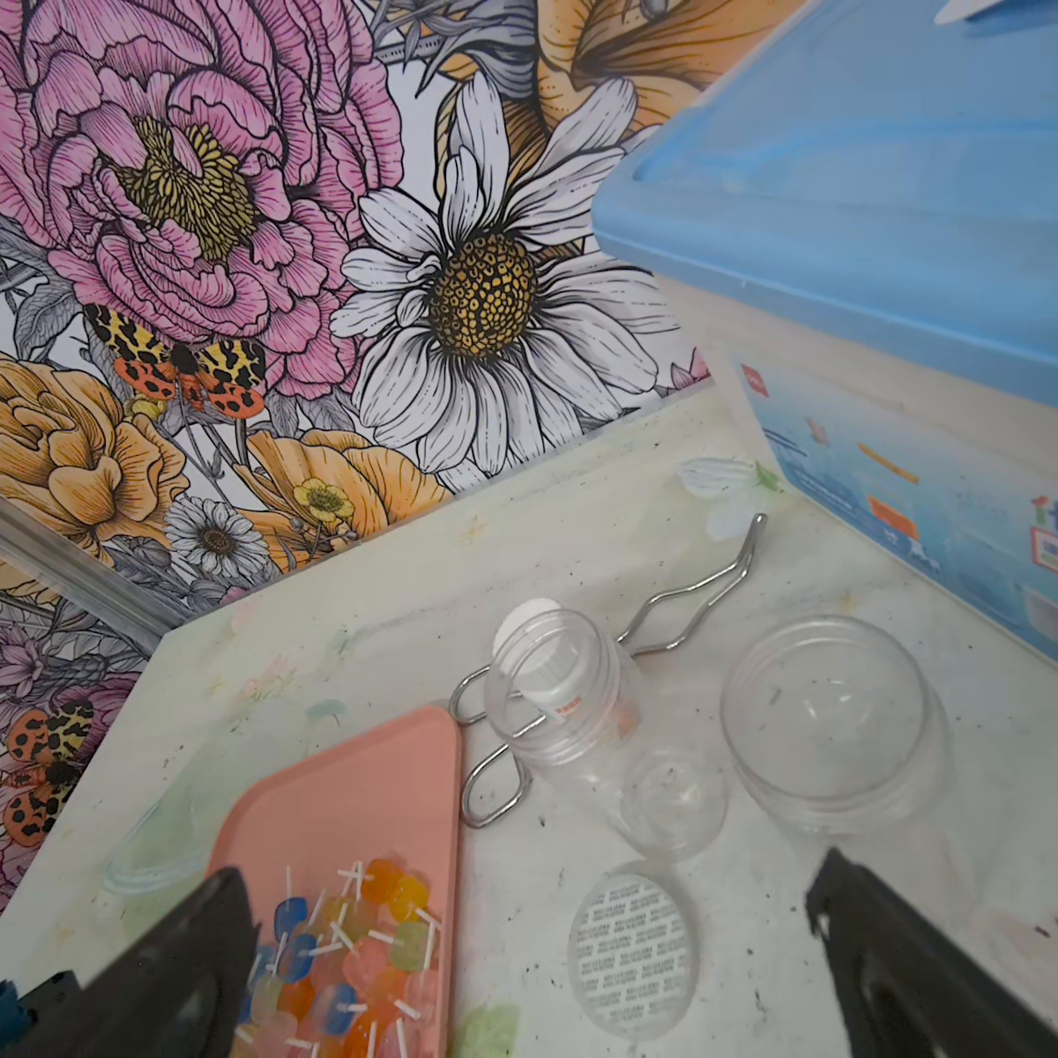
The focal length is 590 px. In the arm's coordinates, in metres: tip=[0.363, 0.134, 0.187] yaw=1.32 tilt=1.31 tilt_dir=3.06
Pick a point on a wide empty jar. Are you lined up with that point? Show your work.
Wide empty jar: pixel (835, 724)
Spot straight below the gripper: (824, 1056)
Gap right in the image ≈ 0.046 m
Gap up in the image ≈ 0.048 m
Image right, in the arm's axes = (cos(yaw), sin(yaw)) = (cos(1.32), sin(1.32)) = (0.248, 0.969)
Image up, in the arm's axes = (-sin(yaw), cos(yaw)) = (-0.969, 0.248)
Move = gap right * image right + gap up * image up = 0.046 * (0.248, 0.969) + 0.048 * (-0.969, 0.248) = (-0.035, 0.056) m
Goal = tip + move = (0.363, 0.134) + (-0.035, 0.056) = (0.328, 0.190) m
Distance to move = sqrt((-0.035)^2 + 0.056^2) = 0.066 m
Lined up (within 0.02 m)? 0.066 >= 0.02, so no
